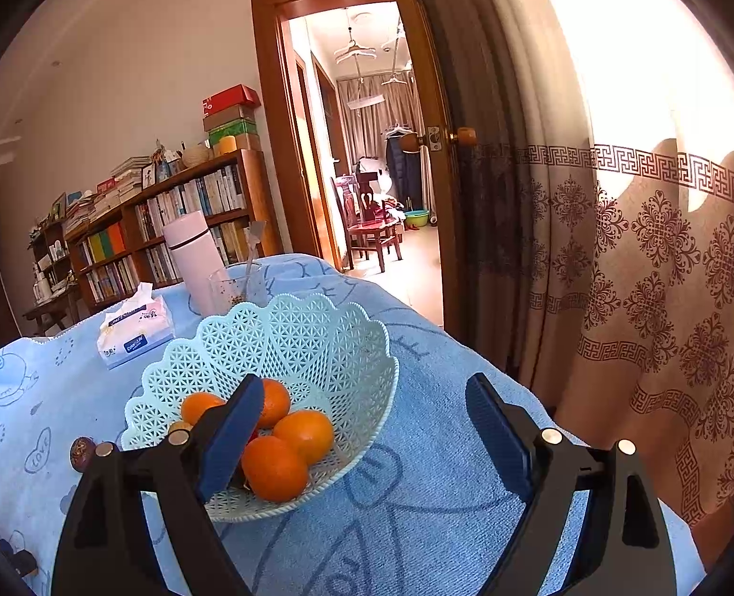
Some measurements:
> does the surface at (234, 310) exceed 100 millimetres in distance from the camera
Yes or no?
yes
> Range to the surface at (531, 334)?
79.0 centimetres
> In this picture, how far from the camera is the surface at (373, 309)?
31.0 centimetres
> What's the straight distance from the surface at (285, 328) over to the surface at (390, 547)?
21.1 centimetres
